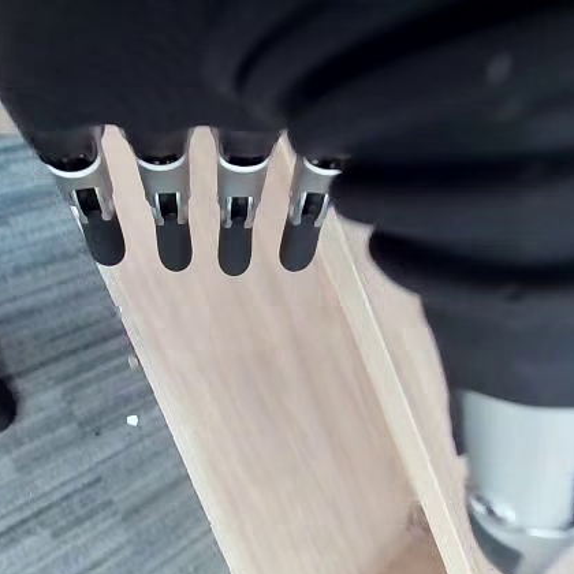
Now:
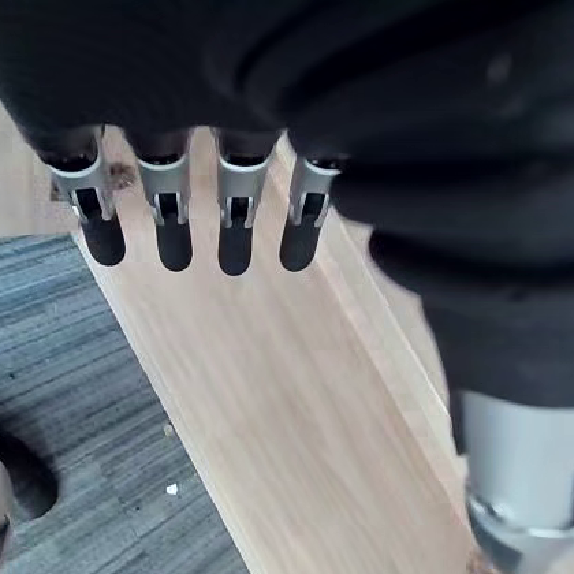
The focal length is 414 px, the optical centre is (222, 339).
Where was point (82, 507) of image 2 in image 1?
[40, 429]
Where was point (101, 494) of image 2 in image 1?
[61, 418]
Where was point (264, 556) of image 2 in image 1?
[216, 490]
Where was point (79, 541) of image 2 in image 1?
[35, 461]
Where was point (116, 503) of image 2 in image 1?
[76, 428]
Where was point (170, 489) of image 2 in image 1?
[130, 420]
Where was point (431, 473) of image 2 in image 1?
[386, 428]
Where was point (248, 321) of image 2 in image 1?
hidden
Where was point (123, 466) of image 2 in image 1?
[85, 393]
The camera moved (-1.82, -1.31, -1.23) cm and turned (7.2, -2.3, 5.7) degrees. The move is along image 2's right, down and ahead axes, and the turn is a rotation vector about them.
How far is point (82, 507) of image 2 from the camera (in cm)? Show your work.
In image 1: (40, 429)
Lens distortion: small
Corrected for the turn = (40, 429) rotated by (-7.2, 2.3, -5.7) degrees = (65, 501)
Parallax in x = 65 − 82 = -17 px
Pixels from centre = 65 − 222 = -157 px
Depth = (focal length × move right − pixels from centre × move ahead) / parallax = (414 × (-1.82) − (-157) × (-1.23)) / (-17) = (-753.48 − 193.11) / (-17) = -946.59 / (-17) = 55.7 cm
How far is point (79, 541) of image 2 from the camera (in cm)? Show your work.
In image 1: (35, 461)
Lens distortion: small
Corrected for the turn = (35, 461) rotated by (-7.2, 2.3, -5.7) degrees = (62, 535)
Parallax in x = 62 − 79 = -17 px
Pixels from centre = 62 − 222 = -160 px
Depth = (focal length × move right − pixels from centre × move ahead) / parallax = (414 × (-1.82) − (-160) × (-1.23)) / (-17) = (-753.48 − 196.8) / (-17) = -950.28 / (-17) = 55.9 cm
